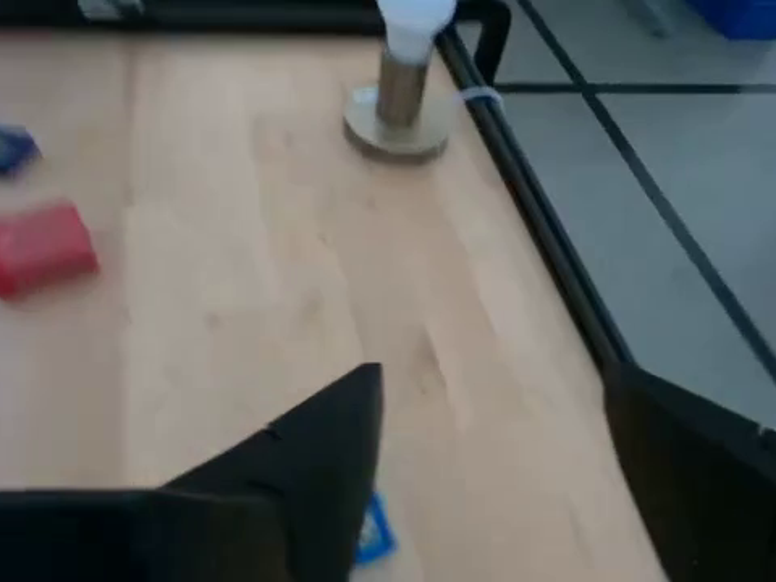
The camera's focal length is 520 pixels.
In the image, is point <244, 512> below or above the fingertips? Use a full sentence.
In the image, point <244, 512> is below the fingertips.
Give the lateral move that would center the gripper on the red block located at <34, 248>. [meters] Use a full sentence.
To line the gripper up with the red block located at <34, 248>, it needs to move 0.257 meters to the left.
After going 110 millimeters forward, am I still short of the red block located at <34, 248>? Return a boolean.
True
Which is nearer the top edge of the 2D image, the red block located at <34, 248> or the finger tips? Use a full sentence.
The red block located at <34, 248> is closer to the top edge than the finger tips.
